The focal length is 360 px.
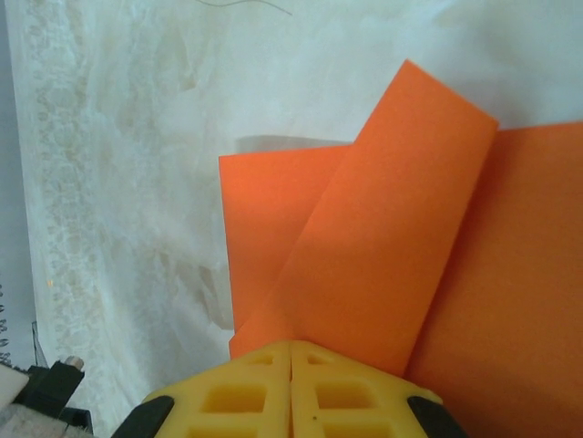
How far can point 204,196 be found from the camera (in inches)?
4.97

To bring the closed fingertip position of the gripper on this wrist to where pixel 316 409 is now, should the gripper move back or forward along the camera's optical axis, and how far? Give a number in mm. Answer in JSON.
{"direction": "back", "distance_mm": 34}

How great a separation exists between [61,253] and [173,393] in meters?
0.331

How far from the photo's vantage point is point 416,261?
0.221ft

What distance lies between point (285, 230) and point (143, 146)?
0.102m

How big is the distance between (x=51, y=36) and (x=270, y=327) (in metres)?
0.302

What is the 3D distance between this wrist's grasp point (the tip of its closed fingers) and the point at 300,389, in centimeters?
2.8

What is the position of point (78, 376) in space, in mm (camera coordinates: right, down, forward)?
(-56, 40, 93)

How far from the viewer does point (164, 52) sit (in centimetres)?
13.8

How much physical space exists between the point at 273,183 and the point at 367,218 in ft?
0.102

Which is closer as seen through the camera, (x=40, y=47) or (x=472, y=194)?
(x=472, y=194)

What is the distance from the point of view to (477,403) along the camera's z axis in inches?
2.53

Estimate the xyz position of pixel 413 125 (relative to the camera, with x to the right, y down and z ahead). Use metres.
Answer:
(0.022, -0.018, 0.064)

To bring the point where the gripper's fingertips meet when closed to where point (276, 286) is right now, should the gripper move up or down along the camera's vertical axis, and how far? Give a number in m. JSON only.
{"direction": "up", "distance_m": 0.019}

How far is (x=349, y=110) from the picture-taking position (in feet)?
0.256

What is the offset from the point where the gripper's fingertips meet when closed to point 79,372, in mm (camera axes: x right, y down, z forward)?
(-57, 5, 1)

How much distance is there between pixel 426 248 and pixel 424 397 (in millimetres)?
26

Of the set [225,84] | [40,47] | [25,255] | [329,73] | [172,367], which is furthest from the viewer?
[25,255]

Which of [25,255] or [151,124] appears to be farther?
[25,255]

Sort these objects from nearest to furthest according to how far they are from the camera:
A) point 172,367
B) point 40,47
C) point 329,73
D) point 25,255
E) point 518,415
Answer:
point 518,415 < point 329,73 < point 172,367 < point 40,47 < point 25,255

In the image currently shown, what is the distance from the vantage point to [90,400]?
12.02 inches

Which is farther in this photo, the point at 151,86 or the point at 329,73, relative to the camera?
the point at 151,86

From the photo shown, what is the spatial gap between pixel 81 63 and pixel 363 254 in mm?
232

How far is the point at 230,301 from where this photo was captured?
12.1 cm

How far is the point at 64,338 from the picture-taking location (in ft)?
1.206

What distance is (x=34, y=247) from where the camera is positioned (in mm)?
461

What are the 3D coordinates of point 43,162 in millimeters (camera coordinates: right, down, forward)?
(-246, -59, 350)
